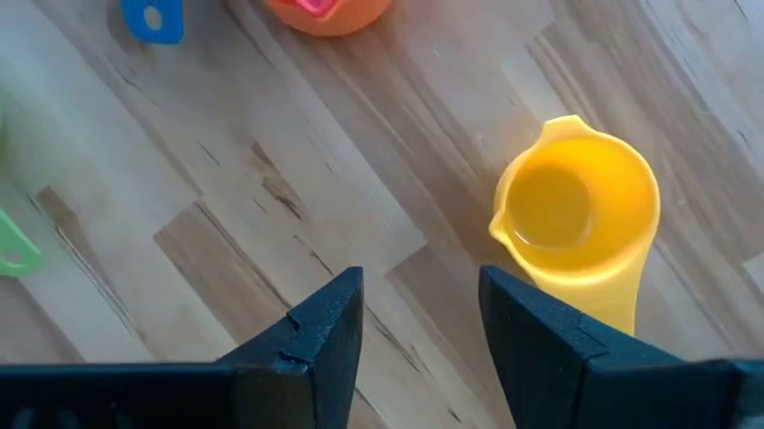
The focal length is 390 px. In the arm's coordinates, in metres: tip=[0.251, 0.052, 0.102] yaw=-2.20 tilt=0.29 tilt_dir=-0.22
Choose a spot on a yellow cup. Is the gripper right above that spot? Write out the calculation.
Yellow cup: at (577, 201)
Where the gripper would land: (430, 229)
Gap right in the picture ≈ 0.080 m
Gap up in the picture ≈ 0.016 m
Picture right, in the arm's axes = (cos(yaw), sin(yaw)) = (cos(-2.20), sin(-2.20)) = (-0.589, -0.808)
Picture up, in the arm's axes = (-sin(yaw), cos(yaw)) = (0.808, -0.589)
Move = gap right × picture right + gap up × picture up = 0.080 × (-0.589, -0.808) + 0.016 × (0.808, -0.589) = (-0.034, -0.074) m
Target = tip + move = (0.251, 0.052) + (-0.034, -0.074) = (0.217, -0.022) m
Distance to move = √((-0.034)² + (-0.074)²) = 0.081 m
Lined up (within 0.02 m)? 0.081 ≥ 0.02, so no
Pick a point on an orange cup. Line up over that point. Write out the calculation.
Orange cup: at (319, 23)
Where the gripper would land: (430, 229)
Gap right in the picture ≈ -0.052 m
Gap up in the picture ≈ 0.100 m
Picture right, in the arm's axes = (cos(yaw), sin(yaw)) = (cos(-2.20), sin(-2.20)) = (-0.589, -0.808)
Picture up, in the arm's axes = (-sin(yaw), cos(yaw)) = (0.808, -0.589)
Move = gap right × picture right + gap up × picture up = -0.052 × (-0.589, -0.808) + 0.100 × (0.808, -0.589) = (0.111, -0.017) m
Target = tip + move = (0.251, 0.052) + (0.111, -0.017) = (0.362, 0.035) m
Distance to move = √(0.111² + (-0.017)²) = 0.112 m
Lined up already (within 0.02 m)? 0.112 ≥ 0.02, so no
